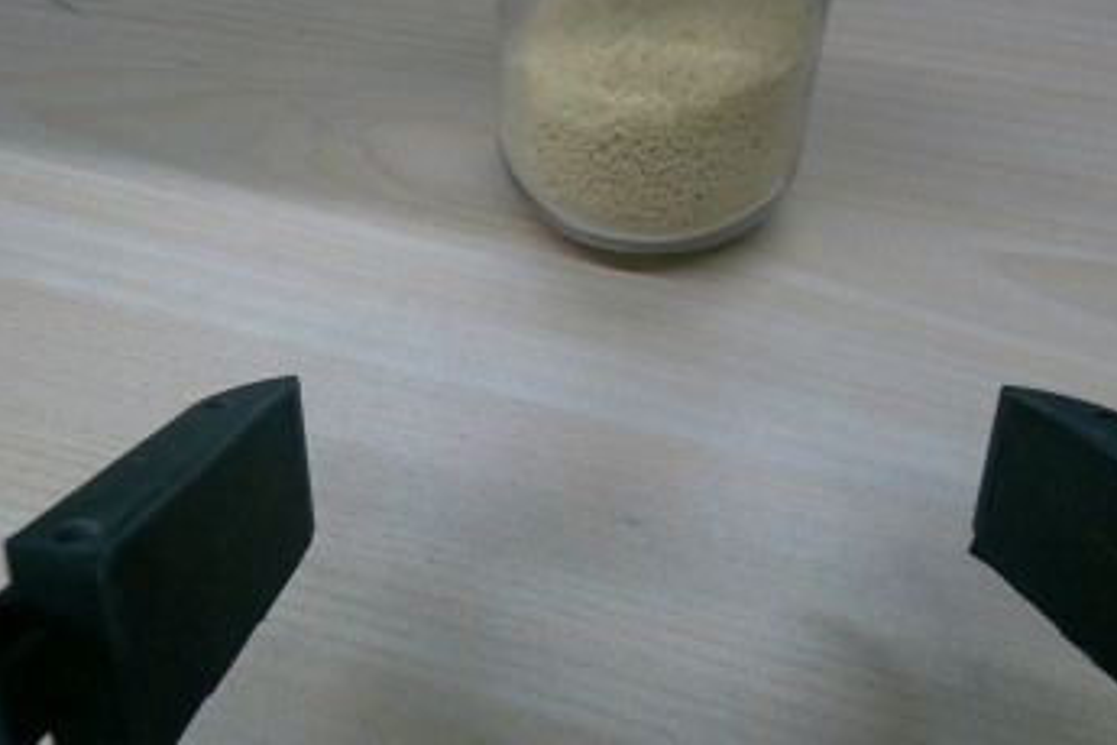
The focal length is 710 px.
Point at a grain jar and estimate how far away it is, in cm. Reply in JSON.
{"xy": [652, 105], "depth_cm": 17.8}
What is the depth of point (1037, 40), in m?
0.30
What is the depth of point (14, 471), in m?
0.17
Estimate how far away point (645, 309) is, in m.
0.20
